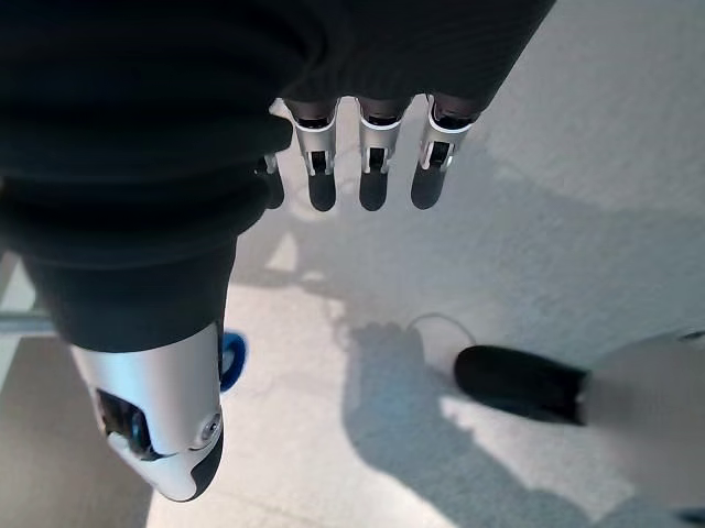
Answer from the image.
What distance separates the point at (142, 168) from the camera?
0.053m or so.
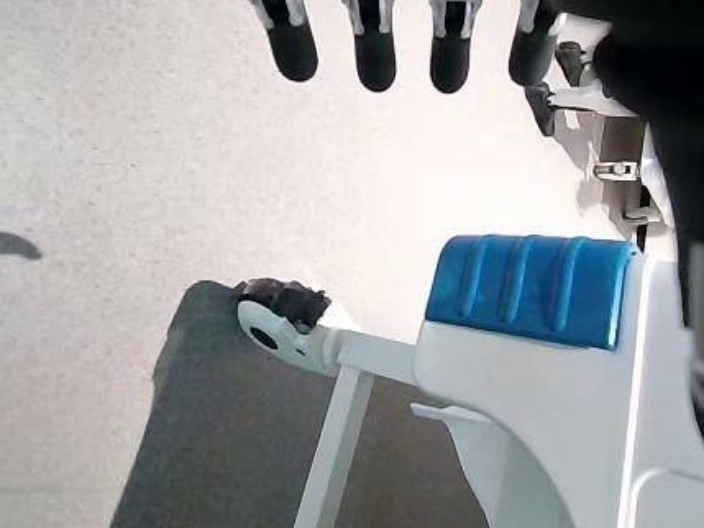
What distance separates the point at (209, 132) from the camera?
0.614m or so.
